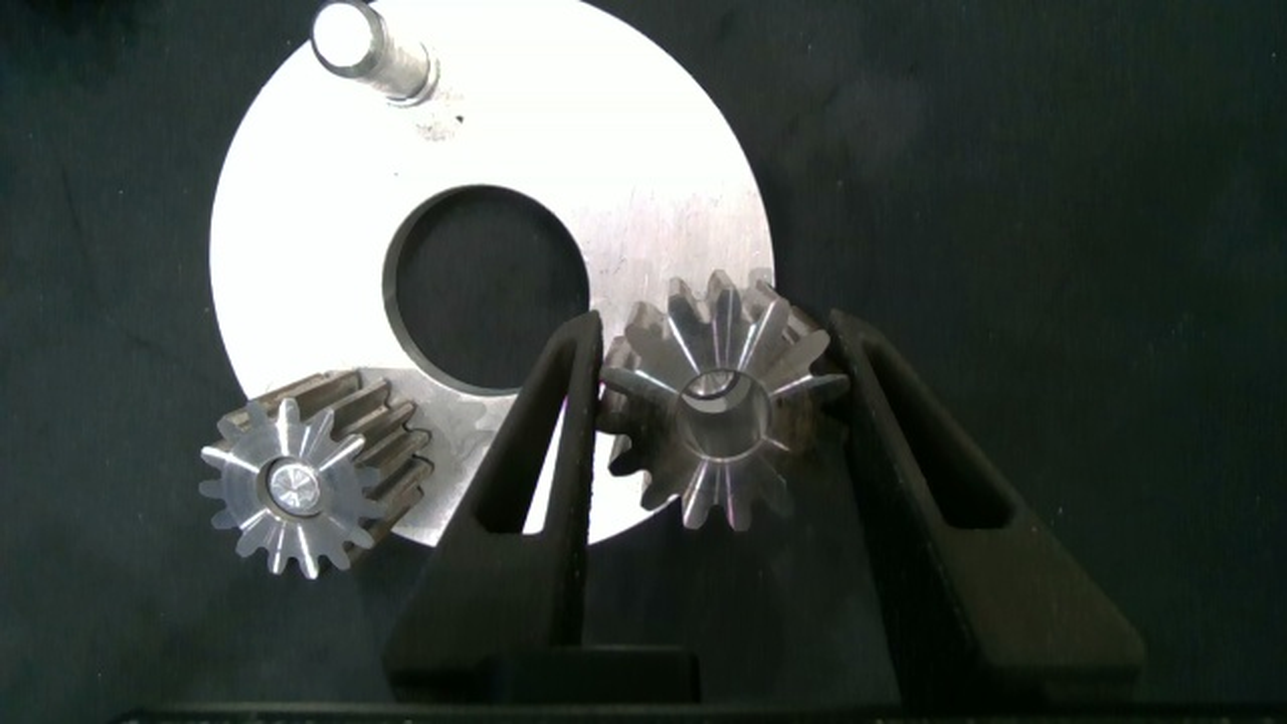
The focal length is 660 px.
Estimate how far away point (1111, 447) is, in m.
0.162
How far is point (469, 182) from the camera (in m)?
0.152
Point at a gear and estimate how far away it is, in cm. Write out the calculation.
Position in the image: (712, 399)
Edges: (667, 501), (767, 284)
Size in pixels = sqrt((767 - 667)**2 + (501 - 284)**2) = 239 px
Actual size ~ 4.0 cm
Depth = focal length * actual size / size in pixels = 660 * 4.0 / 239 = 11.0 cm
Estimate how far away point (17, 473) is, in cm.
18.4
